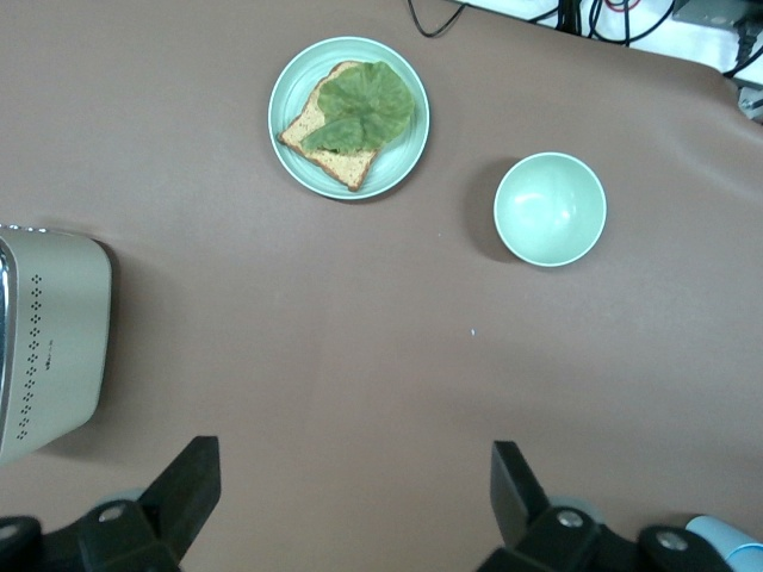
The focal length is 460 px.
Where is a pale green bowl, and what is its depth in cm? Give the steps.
Position in the image: (550, 209)
Opposite edges: (510, 169), (590, 249)
Apparent size = sqrt((590 - 510)^2 + (249 - 169)^2) = 113 px
Physical size ≈ 13.7 cm
Distance from the camera = focal length * physical size / apparent size = 460 * 13.7 / 113 = 55.8 cm
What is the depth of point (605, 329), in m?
0.608
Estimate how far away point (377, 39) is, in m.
0.587
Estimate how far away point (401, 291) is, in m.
0.604
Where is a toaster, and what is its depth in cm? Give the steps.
Position in the image: (54, 273)
Opposite edges: (56, 231), (56, 437)
Apparent size = 437 - 231 = 206 px
Physical size ≈ 23.7 cm
Distance from the camera = focal length * physical size / apparent size = 460 * 23.7 / 206 = 52.9 cm
